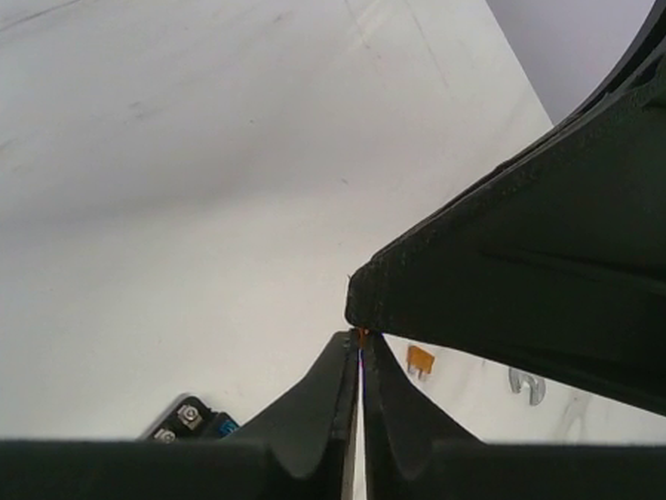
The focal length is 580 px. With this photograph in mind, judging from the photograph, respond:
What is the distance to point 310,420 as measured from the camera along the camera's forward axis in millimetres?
88

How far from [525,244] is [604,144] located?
0.025 meters

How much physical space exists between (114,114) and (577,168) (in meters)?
0.267

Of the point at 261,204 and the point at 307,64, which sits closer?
the point at 261,204

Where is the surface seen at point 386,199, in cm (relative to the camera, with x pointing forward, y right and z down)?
(41.8, 3.9, -3.6)

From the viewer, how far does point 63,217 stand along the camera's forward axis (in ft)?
0.906

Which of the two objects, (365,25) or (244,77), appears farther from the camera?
(365,25)

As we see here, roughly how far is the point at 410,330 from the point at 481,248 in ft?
0.082

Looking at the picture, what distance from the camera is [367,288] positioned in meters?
0.135

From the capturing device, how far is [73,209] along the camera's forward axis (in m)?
0.281

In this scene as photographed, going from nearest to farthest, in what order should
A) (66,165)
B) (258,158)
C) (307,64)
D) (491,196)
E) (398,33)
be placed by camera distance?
(491,196) < (66,165) < (258,158) < (307,64) < (398,33)

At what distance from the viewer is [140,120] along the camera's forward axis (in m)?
0.324

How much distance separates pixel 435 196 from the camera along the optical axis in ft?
1.495

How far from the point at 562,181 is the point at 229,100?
0.290 m

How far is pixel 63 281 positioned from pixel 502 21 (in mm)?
612

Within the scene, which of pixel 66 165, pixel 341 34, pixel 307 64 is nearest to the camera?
pixel 66 165

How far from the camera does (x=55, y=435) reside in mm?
236

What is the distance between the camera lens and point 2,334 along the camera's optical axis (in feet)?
0.790

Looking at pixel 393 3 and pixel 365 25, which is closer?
pixel 365 25

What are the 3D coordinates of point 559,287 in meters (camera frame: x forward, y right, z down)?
(0.118, 0.047, 0.008)

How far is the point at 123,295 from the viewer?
27.7cm

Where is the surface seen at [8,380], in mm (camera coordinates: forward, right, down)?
(235, -130, 52)

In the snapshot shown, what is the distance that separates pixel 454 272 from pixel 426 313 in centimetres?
1.2
